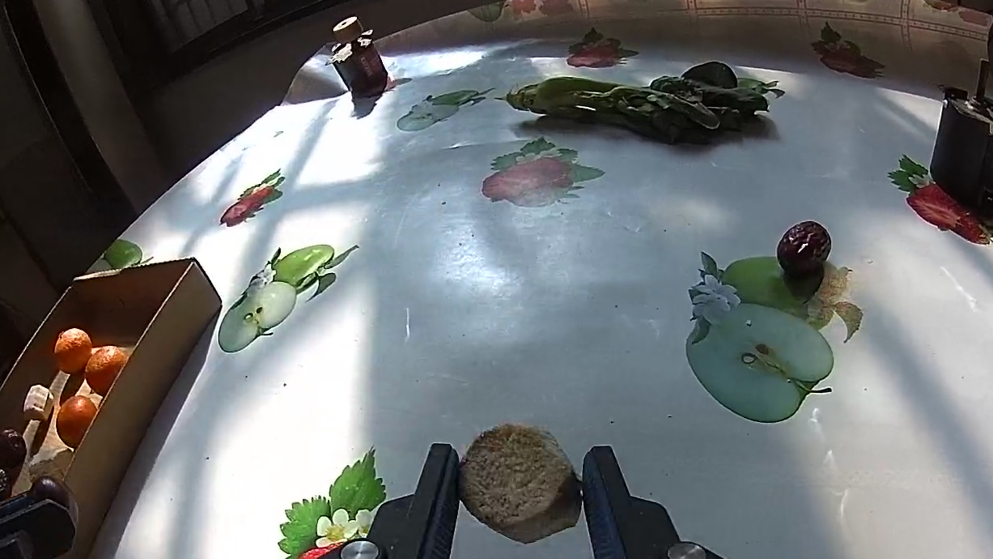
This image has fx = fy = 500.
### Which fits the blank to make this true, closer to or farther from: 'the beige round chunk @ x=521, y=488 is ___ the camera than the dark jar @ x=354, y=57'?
closer to

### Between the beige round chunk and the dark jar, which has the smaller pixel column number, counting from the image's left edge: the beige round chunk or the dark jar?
the dark jar

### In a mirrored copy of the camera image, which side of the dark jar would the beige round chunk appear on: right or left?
left

